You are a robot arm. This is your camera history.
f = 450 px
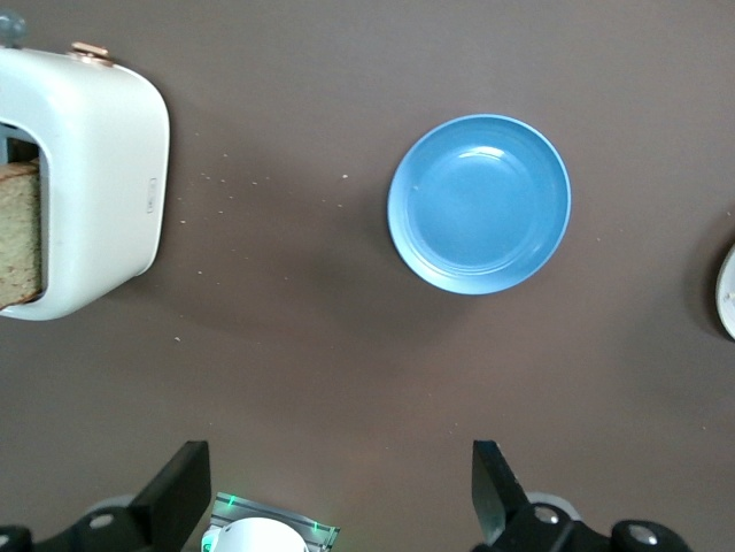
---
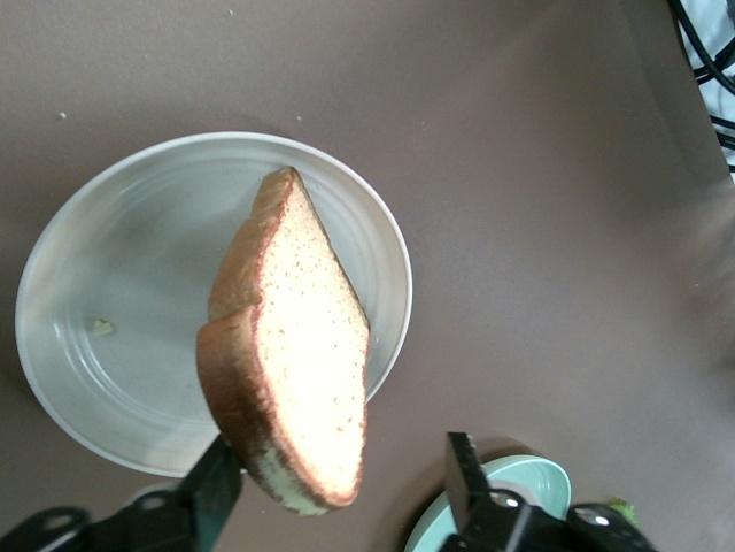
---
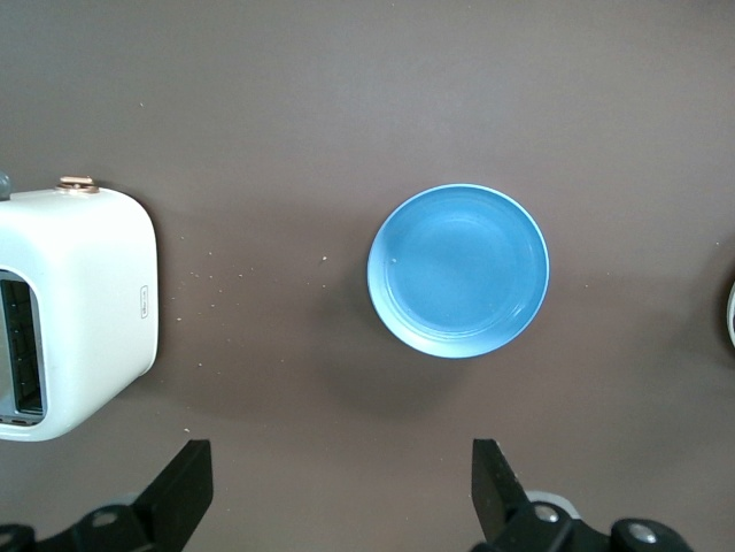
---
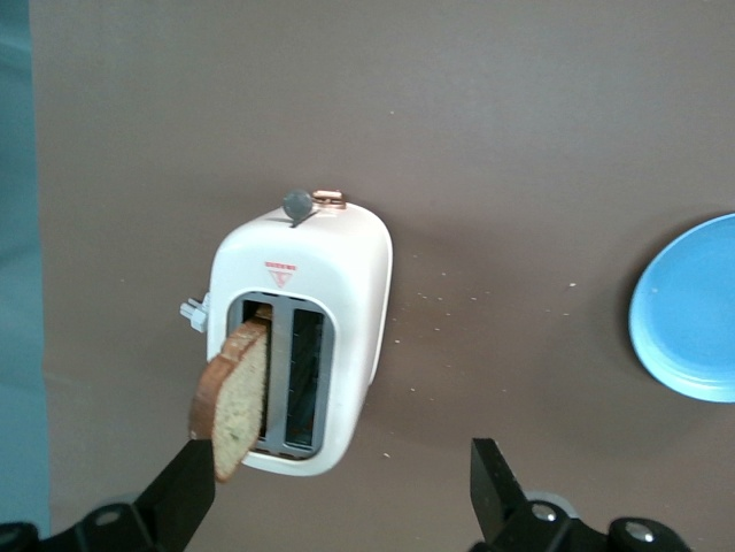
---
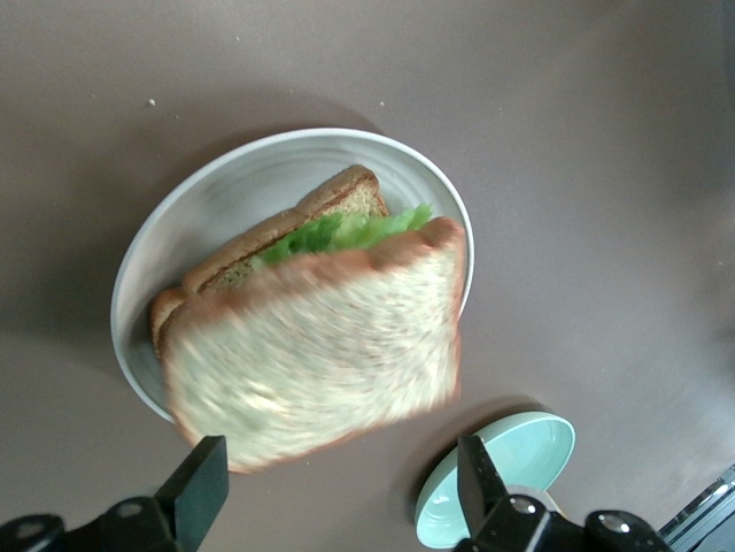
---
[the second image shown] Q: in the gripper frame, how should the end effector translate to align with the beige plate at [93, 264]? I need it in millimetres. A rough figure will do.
123 millimeters left and 65 millimeters up.
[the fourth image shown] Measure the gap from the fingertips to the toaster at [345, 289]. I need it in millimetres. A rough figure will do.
177 millimeters.
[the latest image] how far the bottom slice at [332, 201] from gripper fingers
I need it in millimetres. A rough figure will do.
117 millimeters.
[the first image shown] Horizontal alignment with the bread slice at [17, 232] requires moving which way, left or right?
Left.
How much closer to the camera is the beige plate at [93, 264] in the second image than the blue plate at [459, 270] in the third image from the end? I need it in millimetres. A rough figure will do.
297 millimeters.
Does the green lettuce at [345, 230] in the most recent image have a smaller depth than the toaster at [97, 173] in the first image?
Yes.
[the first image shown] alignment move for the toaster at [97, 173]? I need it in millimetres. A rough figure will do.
219 millimeters left and 134 millimeters up.
